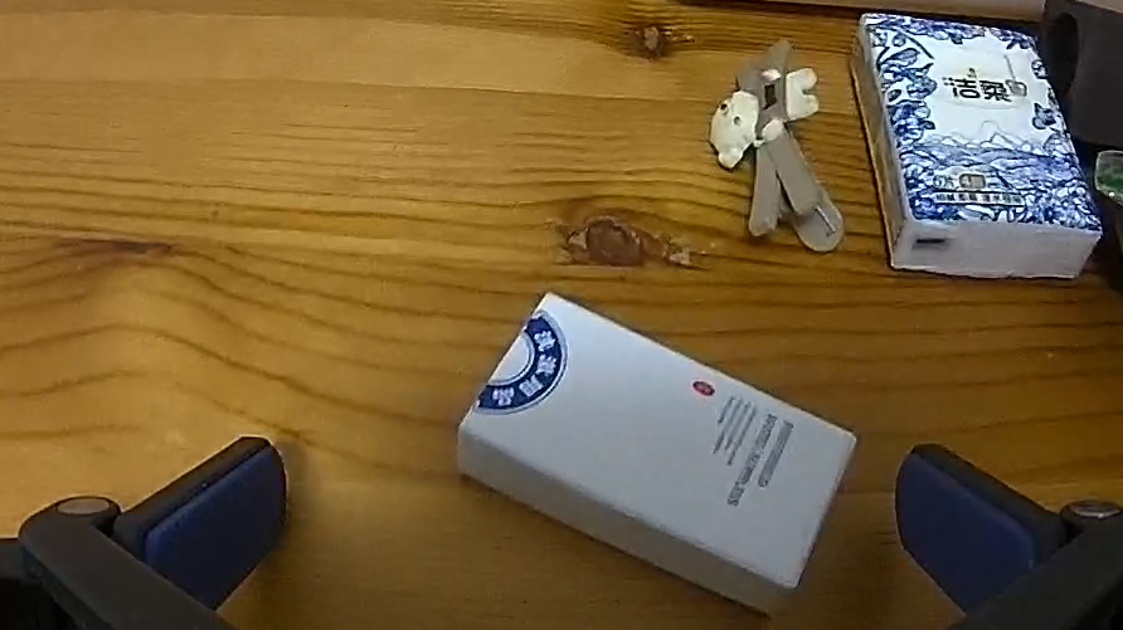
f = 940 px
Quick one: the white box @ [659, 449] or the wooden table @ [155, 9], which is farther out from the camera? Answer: wooden table
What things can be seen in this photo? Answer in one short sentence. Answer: A white box, a blue-and-white patterned packet, and grey clippers with a small white bear figure are on a wooden table, with the gripper's jaws at the front and dark objects at the right edge.
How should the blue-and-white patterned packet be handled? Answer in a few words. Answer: Grip gently, without squashing it.
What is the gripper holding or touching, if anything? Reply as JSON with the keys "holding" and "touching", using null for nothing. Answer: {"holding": null, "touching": null}
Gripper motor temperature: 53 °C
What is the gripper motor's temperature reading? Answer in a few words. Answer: 53 °C
